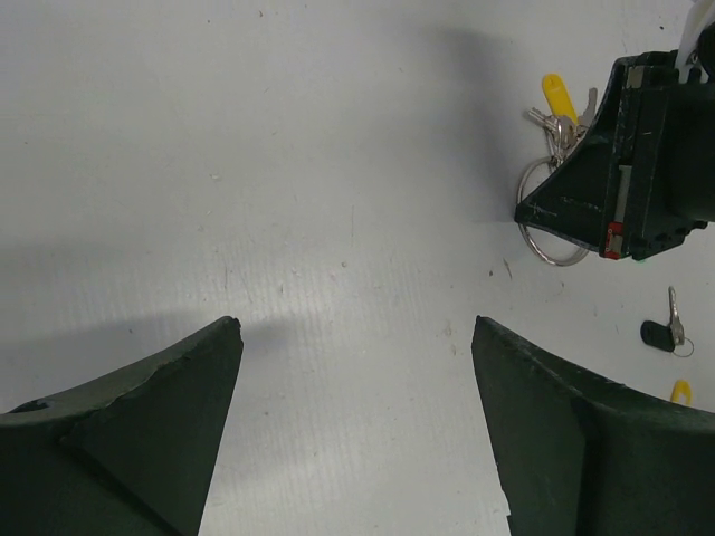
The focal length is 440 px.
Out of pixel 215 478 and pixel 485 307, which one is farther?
pixel 485 307

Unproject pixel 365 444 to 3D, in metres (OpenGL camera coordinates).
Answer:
(0.004, -0.096, -0.244)

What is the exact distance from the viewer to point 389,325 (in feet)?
0.846

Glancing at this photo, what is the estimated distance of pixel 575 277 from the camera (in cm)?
33.8

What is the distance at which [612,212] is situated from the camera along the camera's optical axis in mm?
225

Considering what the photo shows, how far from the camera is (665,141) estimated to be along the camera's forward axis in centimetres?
19.8

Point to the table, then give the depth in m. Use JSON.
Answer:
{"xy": [279, 168], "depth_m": 0.236}

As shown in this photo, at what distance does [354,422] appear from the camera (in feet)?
0.793

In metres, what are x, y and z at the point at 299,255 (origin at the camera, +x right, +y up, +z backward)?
(-0.031, 0.009, -0.236)

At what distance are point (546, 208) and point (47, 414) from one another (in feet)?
0.931

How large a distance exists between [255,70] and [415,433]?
224mm

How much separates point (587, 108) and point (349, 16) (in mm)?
223

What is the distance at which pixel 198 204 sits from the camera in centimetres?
21.5

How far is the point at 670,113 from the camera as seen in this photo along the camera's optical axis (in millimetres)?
194

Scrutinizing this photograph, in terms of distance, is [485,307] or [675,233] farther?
[485,307]

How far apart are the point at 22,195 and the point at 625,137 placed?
27.6 cm

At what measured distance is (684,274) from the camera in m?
0.411

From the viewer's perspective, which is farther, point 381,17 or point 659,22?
point 659,22
